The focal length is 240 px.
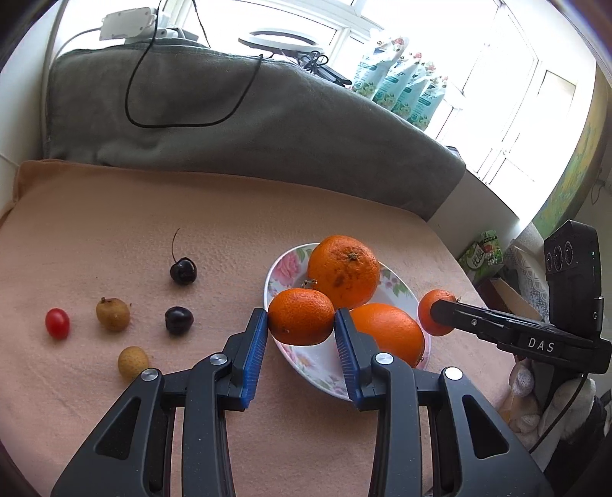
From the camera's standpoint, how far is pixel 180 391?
6.4cm

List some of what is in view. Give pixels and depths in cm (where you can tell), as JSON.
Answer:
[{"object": "floral plate", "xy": [285, 263], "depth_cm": 22.8}, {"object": "cherry tomato", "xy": [57, 323]}, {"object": "grey blanket", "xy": [229, 126], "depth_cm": 26.5}, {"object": "small mandarin", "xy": [295, 325], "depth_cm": 11.3}]

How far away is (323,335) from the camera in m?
0.116

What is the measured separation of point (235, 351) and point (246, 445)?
3.90 inches

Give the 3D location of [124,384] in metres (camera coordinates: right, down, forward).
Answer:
(-0.128, 0.094, 0.114)

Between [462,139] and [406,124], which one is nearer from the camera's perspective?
[406,124]

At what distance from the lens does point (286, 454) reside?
122 millimetres

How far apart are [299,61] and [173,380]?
0.546m

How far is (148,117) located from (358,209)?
0.373 m

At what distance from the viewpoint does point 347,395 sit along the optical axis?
145mm

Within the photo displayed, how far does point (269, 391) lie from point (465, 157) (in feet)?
6.258

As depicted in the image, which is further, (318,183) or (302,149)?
(318,183)

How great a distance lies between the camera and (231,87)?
0.770 ft

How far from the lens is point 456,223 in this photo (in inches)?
23.23

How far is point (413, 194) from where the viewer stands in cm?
46.3

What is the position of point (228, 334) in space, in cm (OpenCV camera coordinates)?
(-6.2, 6.7, 18.2)

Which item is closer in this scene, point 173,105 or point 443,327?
point 443,327

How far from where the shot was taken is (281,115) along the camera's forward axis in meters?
0.273
